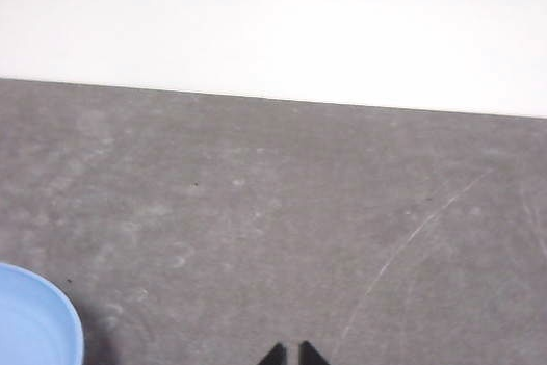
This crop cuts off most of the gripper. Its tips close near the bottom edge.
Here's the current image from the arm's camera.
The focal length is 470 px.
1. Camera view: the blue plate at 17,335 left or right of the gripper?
left
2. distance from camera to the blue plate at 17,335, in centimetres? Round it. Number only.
27
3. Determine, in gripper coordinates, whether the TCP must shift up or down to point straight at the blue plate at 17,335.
down
